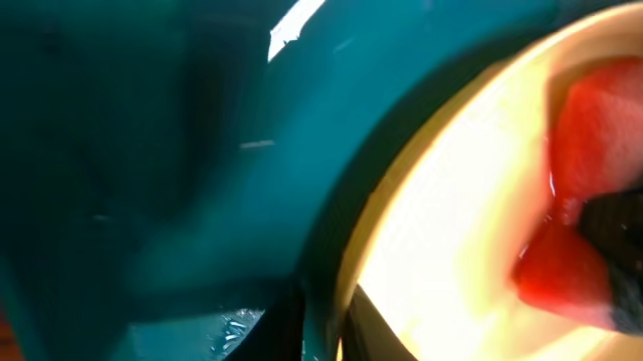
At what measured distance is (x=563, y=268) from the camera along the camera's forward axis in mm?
118

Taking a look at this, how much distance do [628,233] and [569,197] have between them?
0.019m

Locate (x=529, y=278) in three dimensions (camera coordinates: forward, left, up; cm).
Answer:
(12.4, -7.9, -3.7)

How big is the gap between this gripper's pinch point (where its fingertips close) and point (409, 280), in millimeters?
31

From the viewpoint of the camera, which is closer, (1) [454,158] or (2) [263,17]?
(2) [263,17]

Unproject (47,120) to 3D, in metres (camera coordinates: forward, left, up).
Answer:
(0.064, 0.055, 0.012)

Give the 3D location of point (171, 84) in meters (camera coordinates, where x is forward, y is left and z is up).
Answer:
(0.070, 0.033, 0.021)

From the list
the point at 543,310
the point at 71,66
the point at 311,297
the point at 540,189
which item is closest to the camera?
the point at 71,66

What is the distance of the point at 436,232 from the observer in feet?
0.346

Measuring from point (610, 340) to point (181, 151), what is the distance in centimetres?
20.4

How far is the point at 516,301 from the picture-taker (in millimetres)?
132

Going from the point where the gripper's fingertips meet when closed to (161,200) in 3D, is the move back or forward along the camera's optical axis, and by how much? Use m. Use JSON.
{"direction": "back", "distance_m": 0.019}

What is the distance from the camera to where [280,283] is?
93mm

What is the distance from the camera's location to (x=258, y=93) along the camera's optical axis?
2.99 inches

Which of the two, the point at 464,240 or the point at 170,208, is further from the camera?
the point at 464,240

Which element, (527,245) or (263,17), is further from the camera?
(527,245)

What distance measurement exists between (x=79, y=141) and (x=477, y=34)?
0.338 ft

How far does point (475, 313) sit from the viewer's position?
0.125 meters

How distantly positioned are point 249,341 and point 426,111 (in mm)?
73

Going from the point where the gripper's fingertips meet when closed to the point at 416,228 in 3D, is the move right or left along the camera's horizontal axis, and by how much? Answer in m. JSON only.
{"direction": "right", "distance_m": 0.030}

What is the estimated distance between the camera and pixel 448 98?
94 mm

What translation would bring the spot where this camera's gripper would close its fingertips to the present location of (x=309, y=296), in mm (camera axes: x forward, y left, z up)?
(1, 3, 0)

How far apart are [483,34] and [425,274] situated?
7.6 centimetres

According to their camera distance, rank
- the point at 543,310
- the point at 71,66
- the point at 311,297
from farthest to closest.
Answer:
the point at 543,310
the point at 311,297
the point at 71,66

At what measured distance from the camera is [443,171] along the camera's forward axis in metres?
0.099

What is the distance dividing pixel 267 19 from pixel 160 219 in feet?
0.172

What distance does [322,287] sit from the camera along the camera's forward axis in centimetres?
9.6
